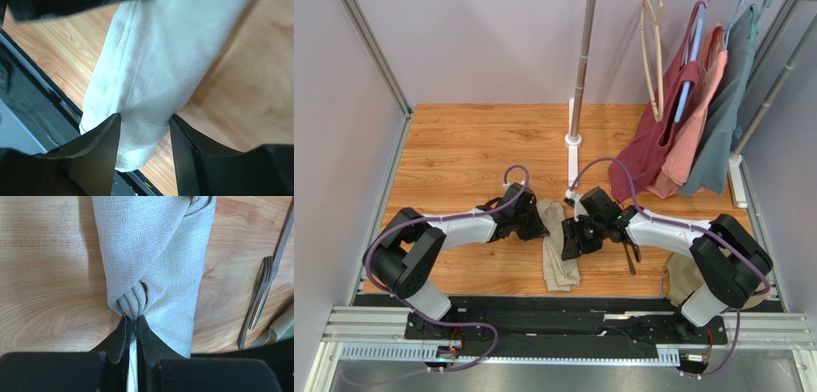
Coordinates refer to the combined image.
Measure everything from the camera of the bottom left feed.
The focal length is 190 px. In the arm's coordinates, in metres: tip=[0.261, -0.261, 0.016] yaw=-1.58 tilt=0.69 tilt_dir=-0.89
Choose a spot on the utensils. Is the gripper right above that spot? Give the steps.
Utensils: pixel (265, 287)
Spot straight below the gripper: (128, 314)
Error right in the picture ~ 0.220 m
Error up in the picture ~ -0.022 m, after correcting for the viewing angle (in raw pixels, the point is above the landing spot)
Picture right, in the arm's axes = (cos(yaw), sin(yaw)) = (cos(-1.58), sin(-1.58)) = (-0.009, -1.000)
Picture up, in the arm's axes = (-sin(yaw), cos(yaw)) = (1.000, -0.009)
Move = error right * picture right + error up * picture up = 0.220 * (-0.009, -1.000) + (-0.022) * (1.000, -0.009) = (-0.024, -0.220) m
Target = tip + move = (0.261, -0.261) + (-0.024, -0.220) = (0.237, -0.481) m
Length of the move = sqrt((-0.024)**2 + (-0.220)**2) = 0.221 m
Lined up (within 0.02 m)? 0.221 >= 0.02, so no
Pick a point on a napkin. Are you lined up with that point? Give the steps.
Napkin: pixel (155, 255)
Spot straight below the gripper: (128, 314)
Error right in the picture ~ 0.009 m
Error up in the picture ~ 0.053 m
Picture right, in the arm's axes = (cos(yaw), sin(yaw)) = (cos(-1.58), sin(-1.58)) = (-0.009, -1.000)
Picture up, in the arm's axes = (-sin(yaw), cos(yaw)) = (1.000, -0.009)
Move = error right * picture right + error up * picture up = 0.009 * (-0.009, -1.000) + 0.053 * (1.000, -0.009) = (0.053, -0.009) m
Target = tip + move = (0.261, -0.261) + (0.053, -0.009) = (0.314, -0.270) m
Length of the move = sqrt(0.053**2 + (-0.009)**2) = 0.054 m
Lined up (within 0.02 m)? 0.054 >= 0.02, so no
